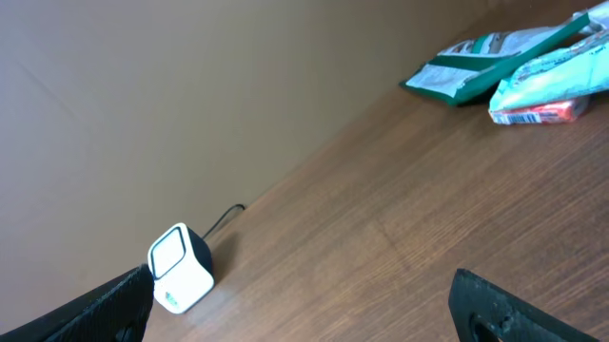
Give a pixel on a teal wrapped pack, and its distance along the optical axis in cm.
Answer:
(546, 81), 29.1 cm

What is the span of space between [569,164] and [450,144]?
0.426ft

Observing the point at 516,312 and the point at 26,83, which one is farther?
the point at 26,83

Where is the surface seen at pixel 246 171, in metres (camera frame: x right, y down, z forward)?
(-0.109, 0.003, 0.617)

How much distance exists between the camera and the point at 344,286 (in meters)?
0.32

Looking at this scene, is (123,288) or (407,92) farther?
(407,92)

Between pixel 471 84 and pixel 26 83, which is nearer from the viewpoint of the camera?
pixel 471 84

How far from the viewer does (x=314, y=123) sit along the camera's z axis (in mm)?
613

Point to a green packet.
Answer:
(485,62)

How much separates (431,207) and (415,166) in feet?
0.26

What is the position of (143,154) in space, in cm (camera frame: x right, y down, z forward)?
(-29.0, -2.9, 56.3)

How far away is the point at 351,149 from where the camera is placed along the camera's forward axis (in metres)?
0.54

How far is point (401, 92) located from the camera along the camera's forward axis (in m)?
0.58

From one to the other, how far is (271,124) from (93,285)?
496 millimetres

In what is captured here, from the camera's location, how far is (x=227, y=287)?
1.532 feet

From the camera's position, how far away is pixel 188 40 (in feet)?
1.69

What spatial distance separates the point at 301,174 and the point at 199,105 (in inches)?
8.89

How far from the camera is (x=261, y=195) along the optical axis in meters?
0.64

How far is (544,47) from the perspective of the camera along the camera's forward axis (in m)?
0.33
